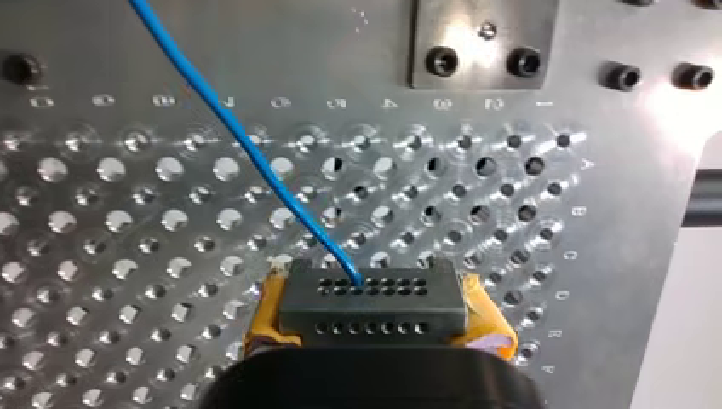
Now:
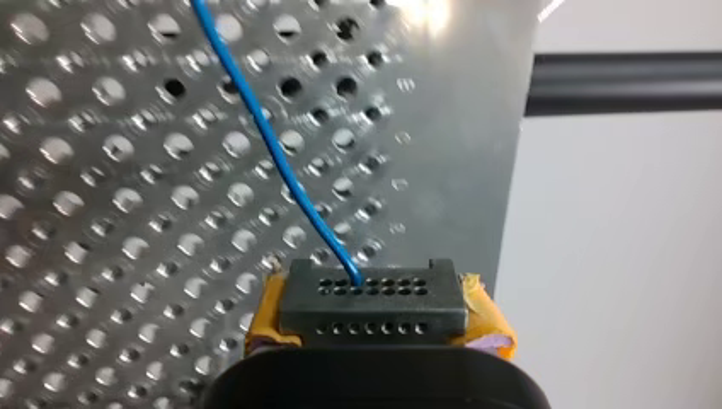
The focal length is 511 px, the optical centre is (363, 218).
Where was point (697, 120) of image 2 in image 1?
out of view
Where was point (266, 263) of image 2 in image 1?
hidden
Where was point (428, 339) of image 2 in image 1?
on the gripper
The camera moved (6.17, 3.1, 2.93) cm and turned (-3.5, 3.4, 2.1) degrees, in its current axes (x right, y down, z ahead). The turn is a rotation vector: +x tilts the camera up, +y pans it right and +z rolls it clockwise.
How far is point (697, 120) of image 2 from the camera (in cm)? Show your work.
Same point in image 1: out of view, so can't triangulate
Estimated depth ≈ 27.2 cm
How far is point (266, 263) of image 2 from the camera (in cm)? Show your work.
Same point in image 1: hidden, so can't triangulate
Estimated depth ≈ 21.1 cm
